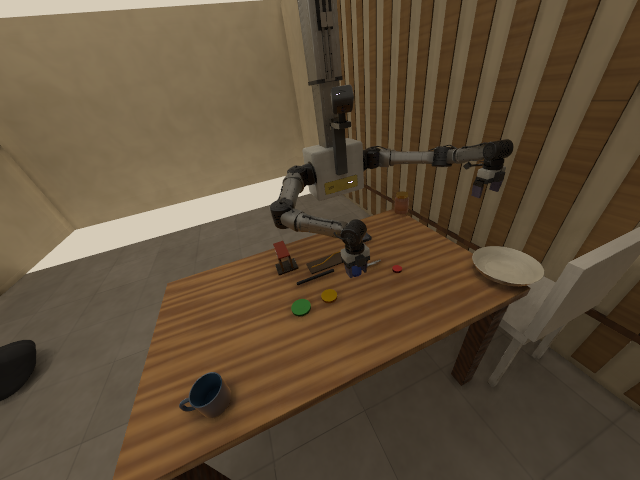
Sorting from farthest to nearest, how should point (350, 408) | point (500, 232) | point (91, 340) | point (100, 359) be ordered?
point (91, 340), point (100, 359), point (500, 232), point (350, 408)

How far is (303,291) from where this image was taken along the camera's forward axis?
0.953 metres

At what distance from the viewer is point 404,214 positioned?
4.445 ft

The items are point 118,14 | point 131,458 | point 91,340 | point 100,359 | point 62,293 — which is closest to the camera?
point 131,458

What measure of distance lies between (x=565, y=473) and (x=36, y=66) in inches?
234.19

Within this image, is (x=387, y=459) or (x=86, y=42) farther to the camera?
(x=86, y=42)

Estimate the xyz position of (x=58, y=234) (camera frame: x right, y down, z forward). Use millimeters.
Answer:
(-4080, -86, 3513)

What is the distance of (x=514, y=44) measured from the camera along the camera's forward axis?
1035 millimetres

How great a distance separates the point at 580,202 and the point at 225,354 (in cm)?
160.0

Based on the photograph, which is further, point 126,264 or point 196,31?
point 196,31

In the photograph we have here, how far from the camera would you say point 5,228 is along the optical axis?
281.0cm

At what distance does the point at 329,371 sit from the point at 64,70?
488.3 cm

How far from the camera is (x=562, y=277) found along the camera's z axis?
2.416ft

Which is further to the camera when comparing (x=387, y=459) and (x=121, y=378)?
(x=121, y=378)

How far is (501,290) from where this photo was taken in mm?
822

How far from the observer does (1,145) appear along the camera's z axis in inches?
121.85

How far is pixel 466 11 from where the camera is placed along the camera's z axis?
3.873 feet

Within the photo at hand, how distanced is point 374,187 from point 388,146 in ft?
1.716

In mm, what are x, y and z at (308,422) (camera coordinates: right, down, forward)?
(-61, 961, 1186)

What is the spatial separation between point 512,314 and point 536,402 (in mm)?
542

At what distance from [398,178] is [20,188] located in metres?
5.057

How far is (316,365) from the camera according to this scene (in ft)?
2.271

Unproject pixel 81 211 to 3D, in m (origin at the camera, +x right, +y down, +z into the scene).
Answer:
(-3.991, -0.477, 3.769)
